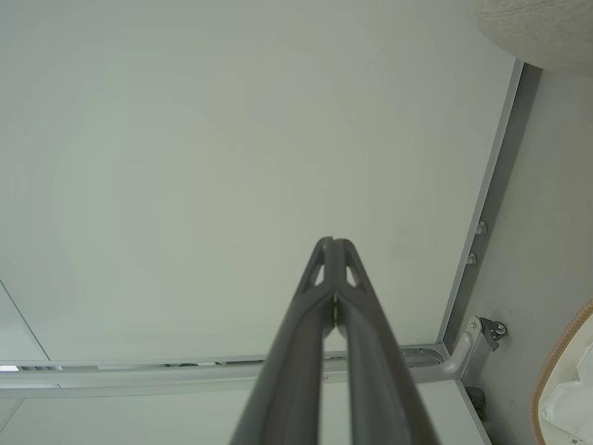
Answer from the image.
(1) Quick one: depth of the basket?
Solution: 355 mm
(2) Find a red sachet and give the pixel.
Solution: no red sachet in this image
(3) If I drew a straight line from point (155, 329) to point (365, 132), how long would it be?
Solution: 766 mm
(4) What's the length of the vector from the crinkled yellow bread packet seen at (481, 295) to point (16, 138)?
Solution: no crinkled yellow bread packet in this image
